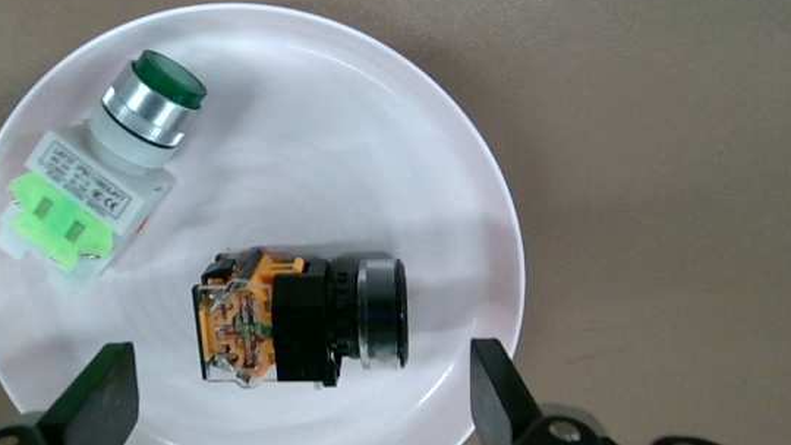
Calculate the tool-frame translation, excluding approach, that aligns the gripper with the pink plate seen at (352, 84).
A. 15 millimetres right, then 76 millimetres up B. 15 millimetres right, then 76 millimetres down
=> A
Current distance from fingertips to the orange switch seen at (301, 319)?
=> 12 millimetres.
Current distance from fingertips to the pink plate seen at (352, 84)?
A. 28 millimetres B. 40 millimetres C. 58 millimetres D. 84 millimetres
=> D
